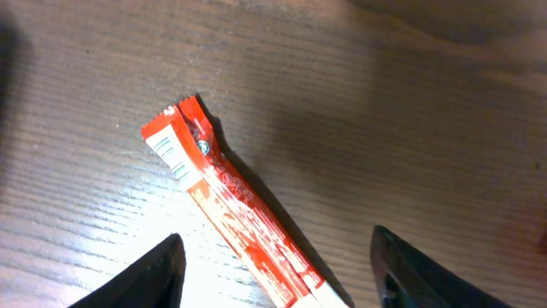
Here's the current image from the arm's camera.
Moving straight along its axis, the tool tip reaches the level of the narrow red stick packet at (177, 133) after 58mm.
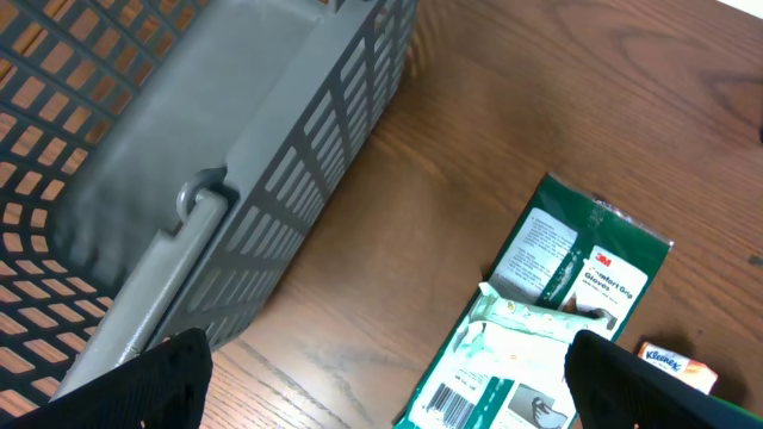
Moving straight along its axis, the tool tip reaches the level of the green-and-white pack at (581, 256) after 254mm.
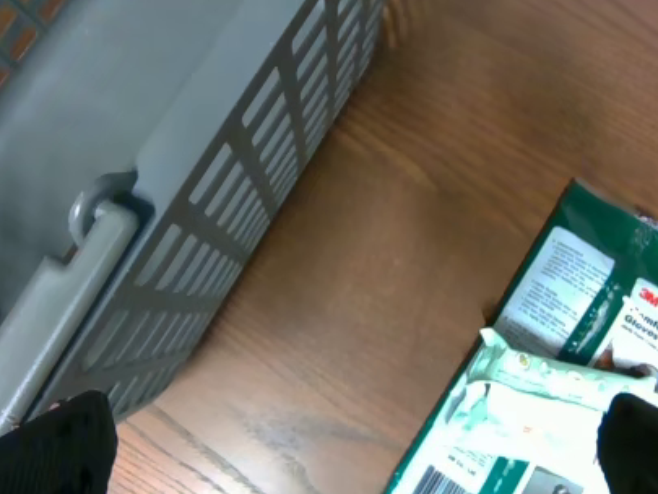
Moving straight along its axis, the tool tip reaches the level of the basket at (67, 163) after 313mm.
